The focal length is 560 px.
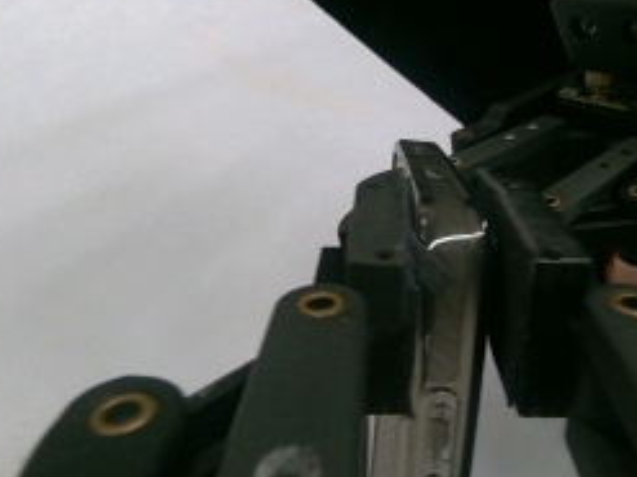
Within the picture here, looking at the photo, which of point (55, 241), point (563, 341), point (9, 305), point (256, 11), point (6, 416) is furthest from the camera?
point (256, 11)

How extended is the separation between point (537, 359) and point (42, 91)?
309 millimetres

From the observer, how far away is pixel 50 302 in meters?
0.249

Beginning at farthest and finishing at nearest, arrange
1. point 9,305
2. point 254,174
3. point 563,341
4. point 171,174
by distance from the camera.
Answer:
1. point 254,174
2. point 171,174
3. point 9,305
4. point 563,341

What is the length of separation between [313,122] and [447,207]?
1.026 ft

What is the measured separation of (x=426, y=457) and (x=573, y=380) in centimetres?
3.1

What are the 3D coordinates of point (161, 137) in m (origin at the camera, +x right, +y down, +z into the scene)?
(-0.089, -0.058, 0.330)

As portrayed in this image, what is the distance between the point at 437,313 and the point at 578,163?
0.121 meters

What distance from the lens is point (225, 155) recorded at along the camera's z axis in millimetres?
343

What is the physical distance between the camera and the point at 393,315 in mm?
81

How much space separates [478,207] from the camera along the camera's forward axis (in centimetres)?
9.7

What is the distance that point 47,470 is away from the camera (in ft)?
0.183

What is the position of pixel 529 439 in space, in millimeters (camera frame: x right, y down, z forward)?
(120, 114, 311)

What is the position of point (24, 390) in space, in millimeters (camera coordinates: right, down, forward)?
(-109, 57, 226)

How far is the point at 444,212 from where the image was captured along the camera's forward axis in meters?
0.096

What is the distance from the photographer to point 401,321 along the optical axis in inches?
3.20

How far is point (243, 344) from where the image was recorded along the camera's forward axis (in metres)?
0.275

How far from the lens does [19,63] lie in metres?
0.318

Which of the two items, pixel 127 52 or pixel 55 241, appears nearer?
pixel 55 241

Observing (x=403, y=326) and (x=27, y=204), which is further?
(x=27, y=204)

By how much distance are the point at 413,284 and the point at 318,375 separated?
27 mm

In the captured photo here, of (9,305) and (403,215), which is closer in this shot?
(403,215)

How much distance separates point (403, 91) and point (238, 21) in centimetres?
14.8
